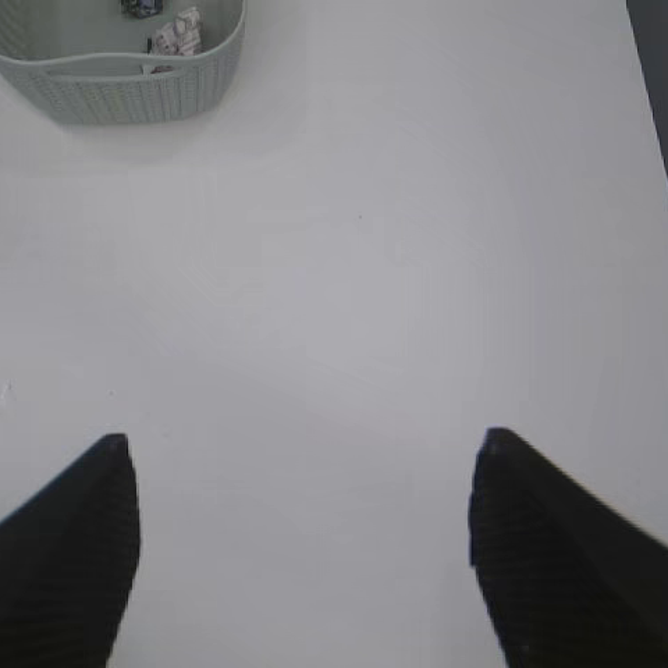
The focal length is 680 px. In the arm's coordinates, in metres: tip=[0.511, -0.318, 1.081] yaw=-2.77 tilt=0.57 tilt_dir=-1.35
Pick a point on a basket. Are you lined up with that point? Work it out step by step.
Basket: at (75, 66)
Where the gripper would land: (249, 414)
Gap right in the picture ≈ -0.092 m
Gap up in the picture ≈ 0.182 m
Picture right, in the arm's axes = (cos(yaw), sin(yaw)) = (cos(-2.77), sin(-2.77)) = (-0.932, -0.363)
Picture up, in the arm's axes = (-sin(yaw), cos(yaw)) = (0.363, -0.932)
Move = gap right × picture right + gap up × picture up = -0.092 × (-0.932, -0.363) + 0.182 × (0.363, -0.932) = (0.152, -0.136) m
Goal = tip + move = (0.511, -0.318) + (0.152, -0.136) = (0.663, -0.454) m
Distance to move = √(0.152² + (-0.136)²) = 0.204 m
Lined up (within 0.02 m)? 0.204 ≥ 0.02, so no
